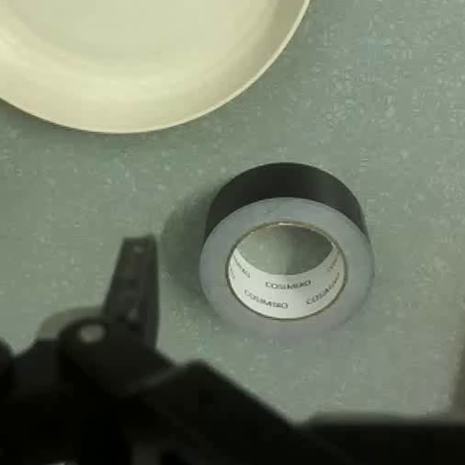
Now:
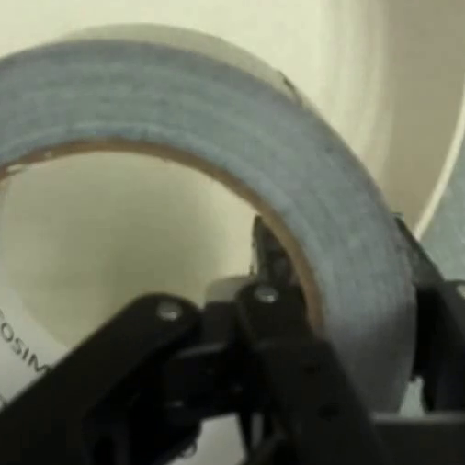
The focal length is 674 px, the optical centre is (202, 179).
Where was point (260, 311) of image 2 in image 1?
on the gripper
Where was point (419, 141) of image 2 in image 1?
[288, 6]
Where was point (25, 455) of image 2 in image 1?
on the gripper
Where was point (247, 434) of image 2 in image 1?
on the gripper
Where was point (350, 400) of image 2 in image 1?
on the gripper
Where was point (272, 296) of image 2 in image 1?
on the gripper
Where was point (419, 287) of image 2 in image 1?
on the gripper
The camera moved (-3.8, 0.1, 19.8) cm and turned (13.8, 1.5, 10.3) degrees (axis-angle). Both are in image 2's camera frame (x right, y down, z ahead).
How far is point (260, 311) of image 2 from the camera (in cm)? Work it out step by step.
In image 1: it moves with the camera, so can't triangulate
Depth by eye: about 12.1 cm
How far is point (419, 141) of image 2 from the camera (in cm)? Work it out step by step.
In image 1: (288, 6)
Lens distortion: small
With the camera's turn undone = (288, 6) rotated by (-13.8, -1.5, -10.3) degrees = (251, 161)
Disparity in x = 251 - 419 = -168 px
Pixels from centre = 251 - 202 = 49 px
Depth = (focal length * move right - pixels from centre * move ahead) / disparity = (674 * (-3.8) - 49 * 19.8) / (-168) = (-2561.2 - 970.2) / (-168) = -3531.4 / (-168) = 21.0 cm
